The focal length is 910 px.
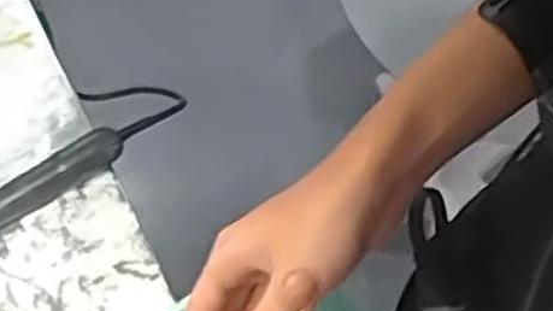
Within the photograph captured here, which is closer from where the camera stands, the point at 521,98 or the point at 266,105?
the point at 521,98

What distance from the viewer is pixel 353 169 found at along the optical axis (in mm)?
422

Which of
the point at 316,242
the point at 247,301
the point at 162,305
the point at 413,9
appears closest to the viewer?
the point at 316,242

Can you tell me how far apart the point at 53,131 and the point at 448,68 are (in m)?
0.351

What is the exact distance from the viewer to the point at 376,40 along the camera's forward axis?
45.82 inches

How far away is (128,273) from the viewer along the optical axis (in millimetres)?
611

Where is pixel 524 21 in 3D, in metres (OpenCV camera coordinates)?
(0.116, -0.063, 0.427)

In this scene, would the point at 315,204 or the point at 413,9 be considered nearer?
the point at 315,204

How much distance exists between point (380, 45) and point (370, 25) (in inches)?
1.08

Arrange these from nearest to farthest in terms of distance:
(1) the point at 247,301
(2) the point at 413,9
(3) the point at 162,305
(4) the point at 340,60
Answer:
(1) the point at 247,301
(3) the point at 162,305
(2) the point at 413,9
(4) the point at 340,60

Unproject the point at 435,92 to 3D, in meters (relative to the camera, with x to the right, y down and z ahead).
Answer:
(0.074, -0.029, 0.425)

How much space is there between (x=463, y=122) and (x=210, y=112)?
1.283 meters

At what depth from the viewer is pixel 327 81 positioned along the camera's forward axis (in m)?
1.672

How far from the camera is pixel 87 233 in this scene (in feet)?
2.049

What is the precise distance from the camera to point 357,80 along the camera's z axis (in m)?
1.661

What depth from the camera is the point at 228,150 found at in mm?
1636

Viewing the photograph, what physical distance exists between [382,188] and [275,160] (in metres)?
1.224

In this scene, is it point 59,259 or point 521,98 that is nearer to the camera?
point 521,98

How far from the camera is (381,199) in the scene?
0.425m

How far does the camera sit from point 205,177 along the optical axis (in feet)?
5.317

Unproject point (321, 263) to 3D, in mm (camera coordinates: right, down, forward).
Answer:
(21, 50, 418)

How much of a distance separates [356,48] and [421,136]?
126.2 cm

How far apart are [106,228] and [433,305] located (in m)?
0.227
